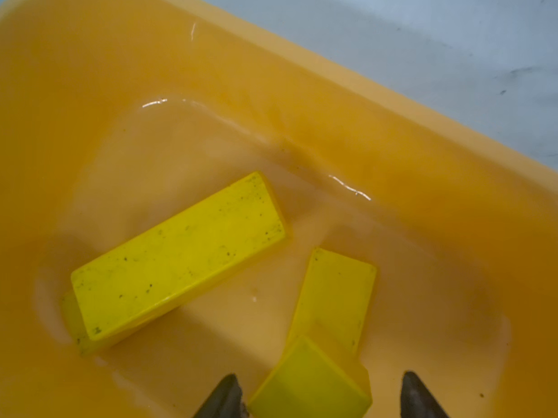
Would pulling the yellow-orange tub seen at column 113, row 99 to the right bring it closer to the centre of the photo?
A) yes B) no
A)
If I poke the yellow-orange tub seen at column 113, row 99 on its right side, will it slide toward the centre of the photo?
A) no B) yes
A)
To centre the yellow block seen at column 140, row 280 in a zoomed-in view, which direction should the image itself be dragged, left or right?
A) left B) right
B)
